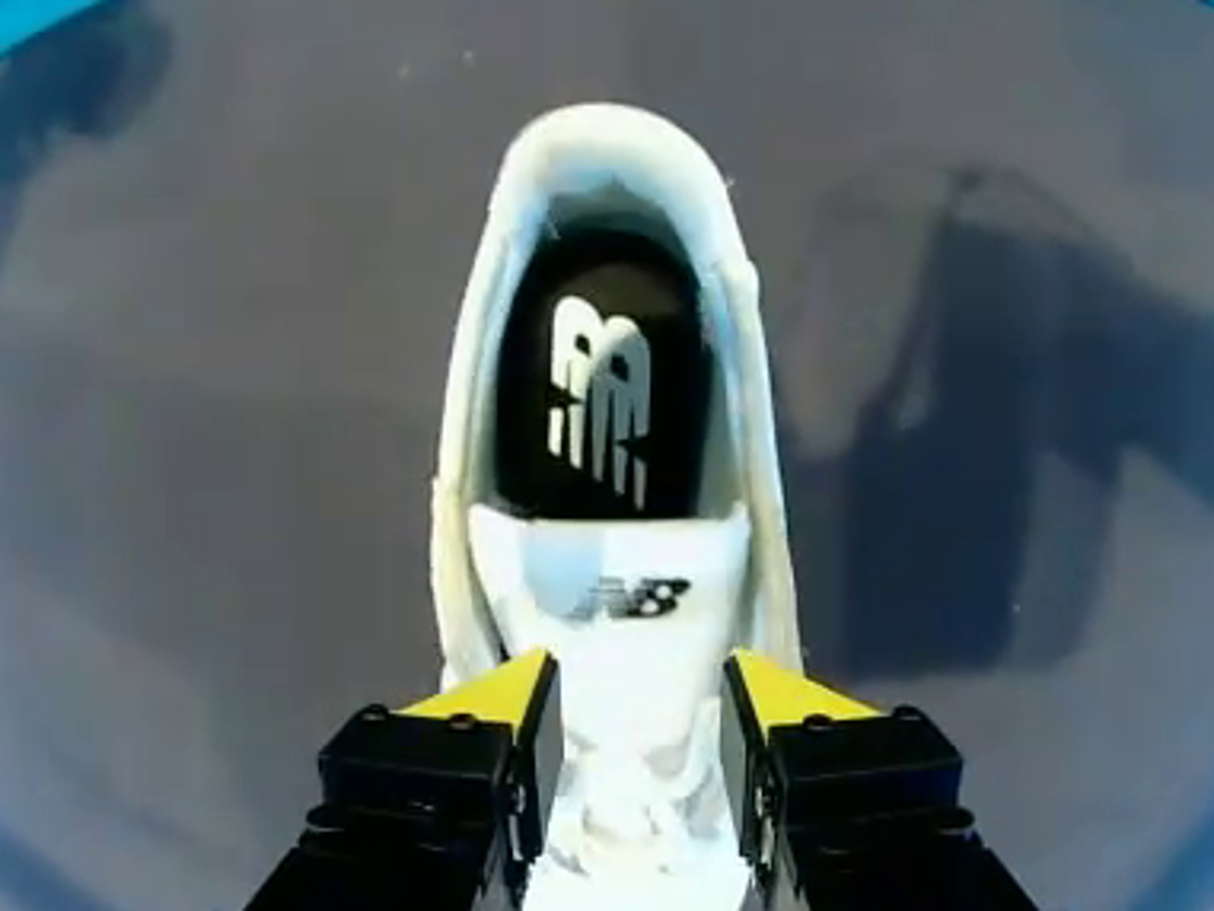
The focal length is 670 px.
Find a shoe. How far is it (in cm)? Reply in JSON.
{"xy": [610, 533], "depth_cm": 13.6}
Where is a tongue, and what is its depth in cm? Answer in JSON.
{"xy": [632, 603], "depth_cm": 13.3}
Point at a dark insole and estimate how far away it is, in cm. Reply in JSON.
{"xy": [603, 406], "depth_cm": 19.3}
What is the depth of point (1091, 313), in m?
0.241
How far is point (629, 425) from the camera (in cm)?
19.4
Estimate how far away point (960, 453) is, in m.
0.238
